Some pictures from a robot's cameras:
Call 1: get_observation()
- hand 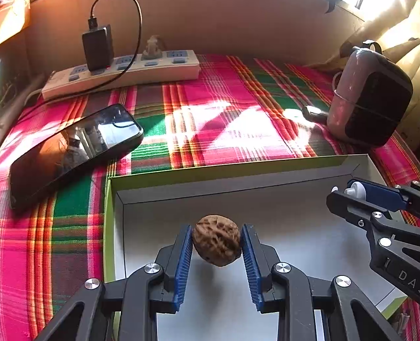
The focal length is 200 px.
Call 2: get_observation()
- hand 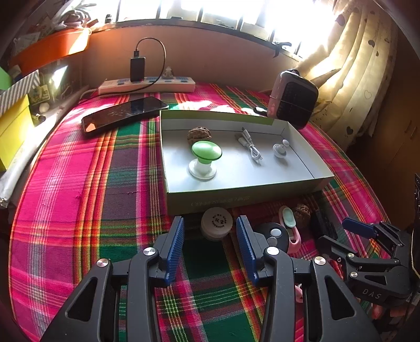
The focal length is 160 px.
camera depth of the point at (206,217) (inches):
5.3
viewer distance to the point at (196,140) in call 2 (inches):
8.0
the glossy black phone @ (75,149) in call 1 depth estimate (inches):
6.5
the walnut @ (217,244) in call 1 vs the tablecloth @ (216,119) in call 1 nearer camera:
walnut
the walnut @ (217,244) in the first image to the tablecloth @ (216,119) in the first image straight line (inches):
6.1
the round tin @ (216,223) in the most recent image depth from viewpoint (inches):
5.2
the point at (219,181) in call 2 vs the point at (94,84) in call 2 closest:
point at (219,181) in call 2
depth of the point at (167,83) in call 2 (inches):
13.4
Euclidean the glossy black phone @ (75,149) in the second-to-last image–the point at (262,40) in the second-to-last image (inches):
16.6
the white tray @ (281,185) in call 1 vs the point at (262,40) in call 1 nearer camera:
white tray @ (281,185) in call 1
